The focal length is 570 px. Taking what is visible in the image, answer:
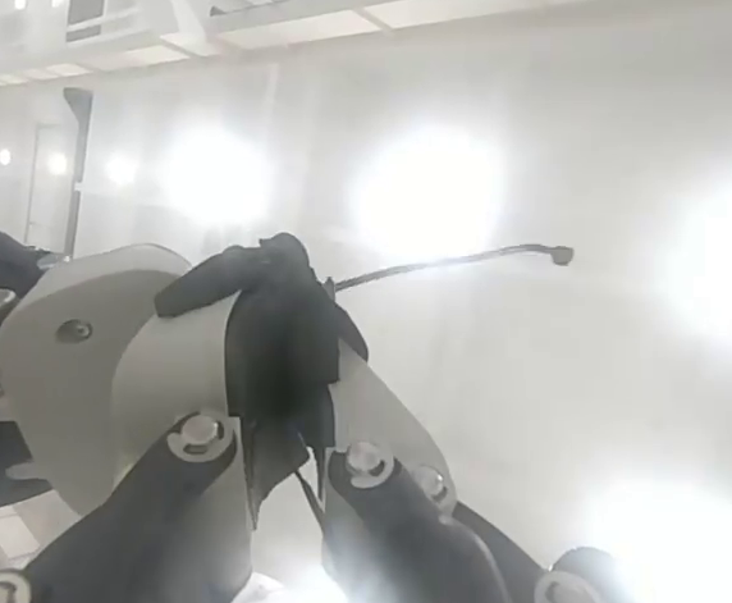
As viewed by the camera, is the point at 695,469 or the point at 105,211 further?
the point at 105,211

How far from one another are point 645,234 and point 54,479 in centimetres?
468.7

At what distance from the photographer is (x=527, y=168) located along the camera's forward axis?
4532 millimetres

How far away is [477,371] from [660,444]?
1.36 metres

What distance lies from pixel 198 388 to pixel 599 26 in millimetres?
4939

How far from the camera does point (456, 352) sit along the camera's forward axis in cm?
482.3

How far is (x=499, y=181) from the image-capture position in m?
4.61

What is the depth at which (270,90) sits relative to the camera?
17.443ft

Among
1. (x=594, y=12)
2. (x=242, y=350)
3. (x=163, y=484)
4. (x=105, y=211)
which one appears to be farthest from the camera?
(x=105, y=211)

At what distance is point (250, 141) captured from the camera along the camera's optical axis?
212.65 inches

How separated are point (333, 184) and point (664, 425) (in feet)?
10.47

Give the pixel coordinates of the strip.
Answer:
(512,250)

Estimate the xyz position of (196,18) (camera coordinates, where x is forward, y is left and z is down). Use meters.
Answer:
(5.268, 1.648, -2.660)

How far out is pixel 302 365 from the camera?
0.378ft

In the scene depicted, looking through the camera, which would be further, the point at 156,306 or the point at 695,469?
the point at 695,469

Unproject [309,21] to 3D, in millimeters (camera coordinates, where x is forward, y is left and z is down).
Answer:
(4934, 542, -2402)

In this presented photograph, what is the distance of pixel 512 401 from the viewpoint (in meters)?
4.74

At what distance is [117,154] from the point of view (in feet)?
18.99
